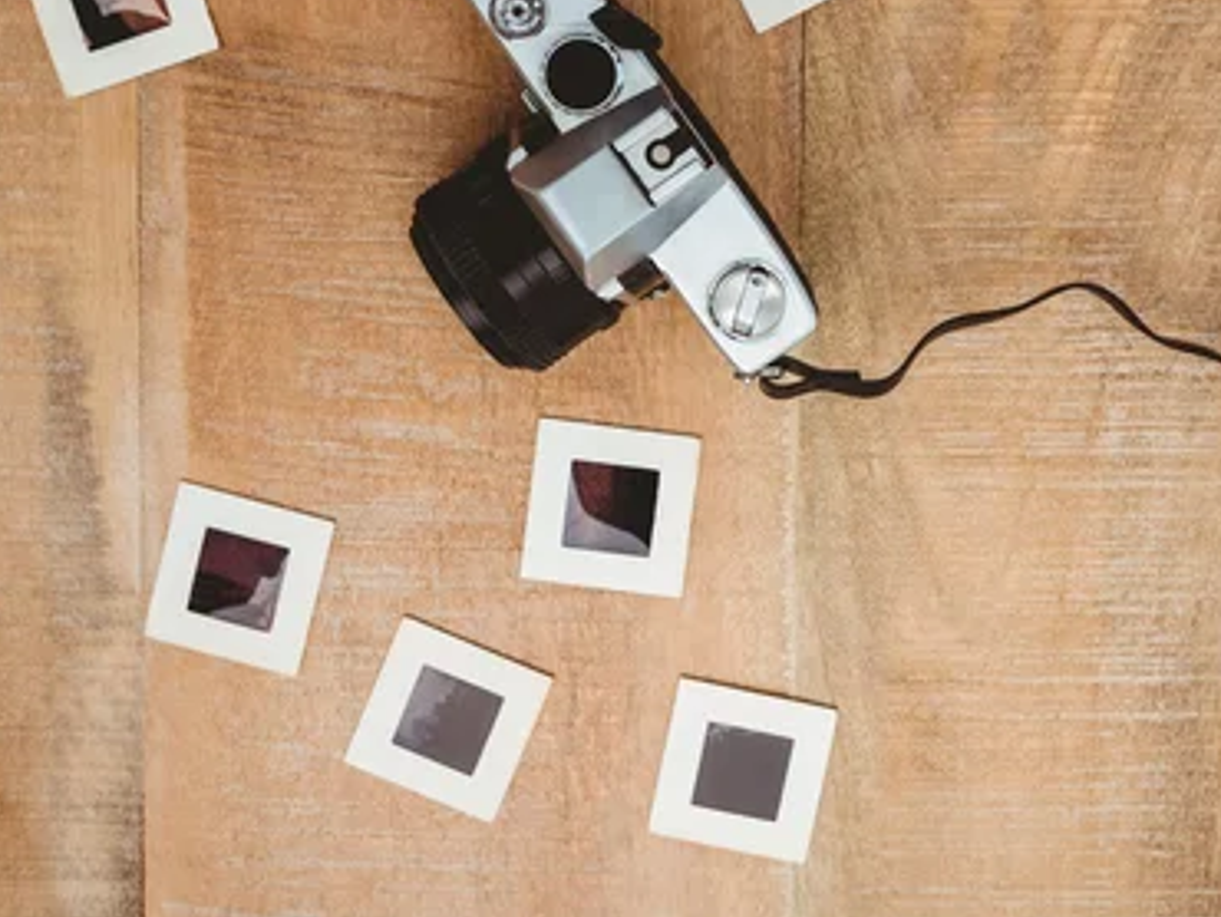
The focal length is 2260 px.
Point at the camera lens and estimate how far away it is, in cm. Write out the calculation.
Position in the image: (503, 265)
Edge pixels: (443, 179), (562, 354)
Size in pixels = sqrt((562 - 443)^2 + (354 - 179)^2) = 212 px
True size ≈ 5.8 cm
Depth = focal length * true size / size in pixels = 2260 * 5.8 / 212 = 61.8 cm
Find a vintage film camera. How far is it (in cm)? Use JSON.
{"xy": [595, 179], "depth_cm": 59.6}
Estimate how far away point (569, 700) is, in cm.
67.5
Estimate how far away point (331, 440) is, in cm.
67.4
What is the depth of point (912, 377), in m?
0.670
